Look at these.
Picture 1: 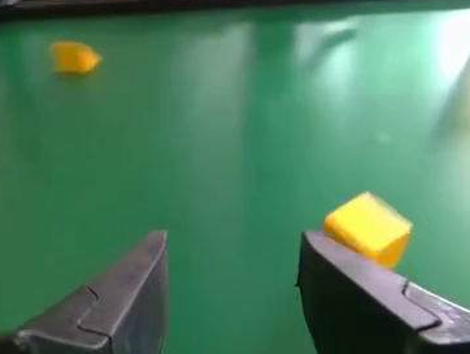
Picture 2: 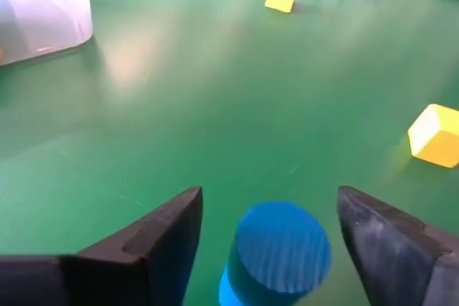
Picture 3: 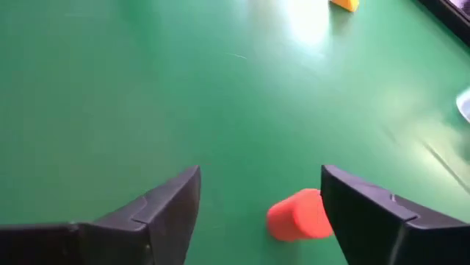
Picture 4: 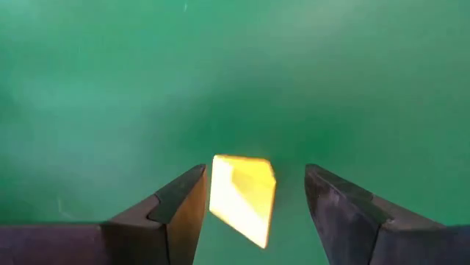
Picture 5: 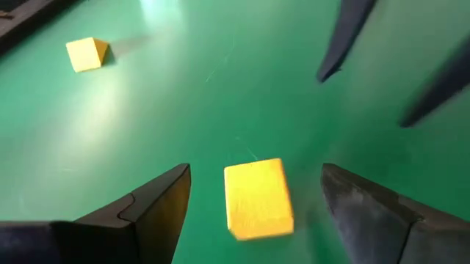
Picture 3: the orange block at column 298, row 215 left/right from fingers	Right 0.026 m
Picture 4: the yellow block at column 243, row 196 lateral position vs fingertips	Left 0.007 m
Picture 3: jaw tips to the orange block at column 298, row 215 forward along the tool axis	0.026 m
